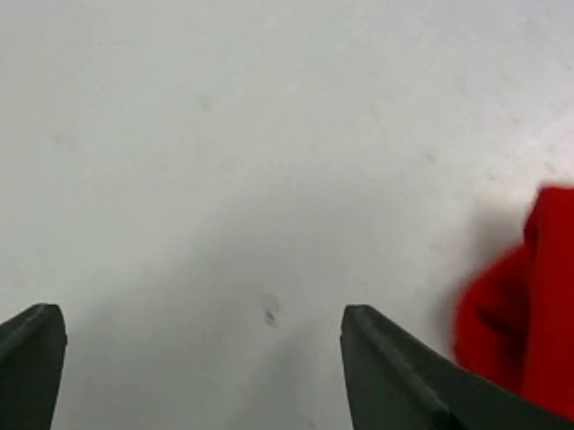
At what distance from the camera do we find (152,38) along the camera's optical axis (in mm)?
211

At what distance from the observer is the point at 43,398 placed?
13.1 cm

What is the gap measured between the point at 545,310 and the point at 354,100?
7.9cm

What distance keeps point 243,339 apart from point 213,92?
0.076 m

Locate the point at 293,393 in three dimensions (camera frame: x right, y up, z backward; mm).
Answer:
(2, -52, -196)

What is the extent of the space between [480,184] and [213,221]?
0.254 feet

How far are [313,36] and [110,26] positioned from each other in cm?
6.5

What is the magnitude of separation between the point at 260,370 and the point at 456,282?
0.062 m

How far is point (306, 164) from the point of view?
201 mm

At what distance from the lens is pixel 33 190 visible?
211mm

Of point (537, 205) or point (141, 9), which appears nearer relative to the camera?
point (537, 205)

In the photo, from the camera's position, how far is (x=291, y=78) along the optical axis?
0.670 ft

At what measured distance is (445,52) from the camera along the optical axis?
7.84 inches

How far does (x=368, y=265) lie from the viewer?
0.196 m

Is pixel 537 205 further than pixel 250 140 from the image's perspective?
No

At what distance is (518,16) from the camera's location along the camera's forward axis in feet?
0.649

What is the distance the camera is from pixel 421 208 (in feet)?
0.643

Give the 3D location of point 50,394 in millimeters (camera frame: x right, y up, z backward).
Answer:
(-50, -38, -137)

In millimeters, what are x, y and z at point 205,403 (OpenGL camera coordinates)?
(-25, -57, -199)

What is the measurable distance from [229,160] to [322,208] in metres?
0.032
